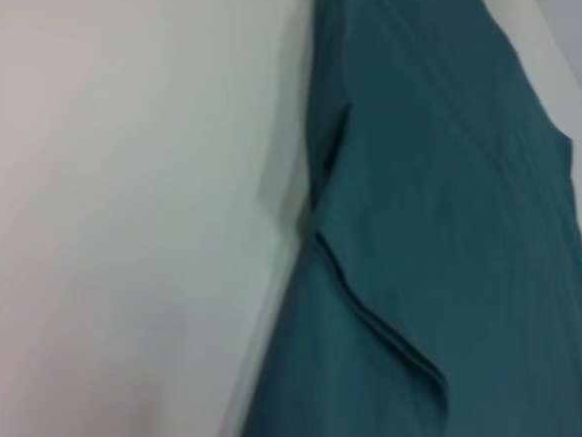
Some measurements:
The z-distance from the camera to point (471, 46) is 62 cm.
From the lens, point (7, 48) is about 19 cm away.
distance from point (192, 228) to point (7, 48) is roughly 9 cm
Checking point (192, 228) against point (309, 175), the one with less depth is point (192, 228).
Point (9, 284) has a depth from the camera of 17 cm.
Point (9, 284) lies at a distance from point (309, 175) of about 17 cm.
